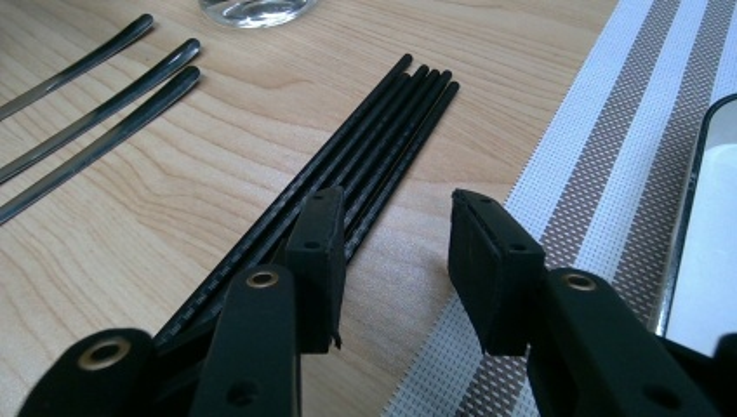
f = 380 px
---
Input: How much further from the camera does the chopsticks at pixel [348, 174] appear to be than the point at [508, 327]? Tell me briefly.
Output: 5.7 centimetres behind.
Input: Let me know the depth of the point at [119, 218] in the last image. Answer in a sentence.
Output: The camera is 12.5 centimetres from the point at [119, 218] in the last image.
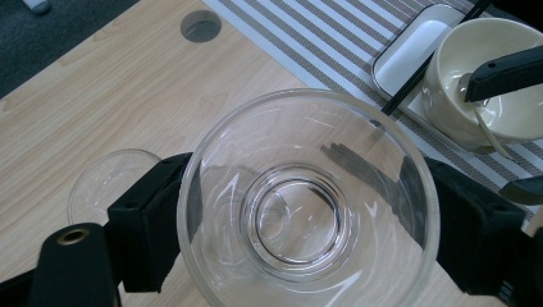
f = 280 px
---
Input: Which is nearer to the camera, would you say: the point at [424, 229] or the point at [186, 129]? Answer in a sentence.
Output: The point at [424, 229] is nearer the lens.
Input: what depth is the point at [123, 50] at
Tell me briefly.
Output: Roughly 32.3 centimetres from the viewpoint.
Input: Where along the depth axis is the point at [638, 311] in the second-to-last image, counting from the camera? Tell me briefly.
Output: Maybe 10.5 centimetres.
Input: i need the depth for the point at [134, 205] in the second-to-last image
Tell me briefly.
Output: 12.7 centimetres, roughly.
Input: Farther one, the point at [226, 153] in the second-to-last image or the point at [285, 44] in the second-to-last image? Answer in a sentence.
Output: The point at [285, 44] in the second-to-last image is farther.
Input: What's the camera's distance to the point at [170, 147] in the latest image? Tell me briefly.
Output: Roughly 28.6 centimetres from the viewpoint.
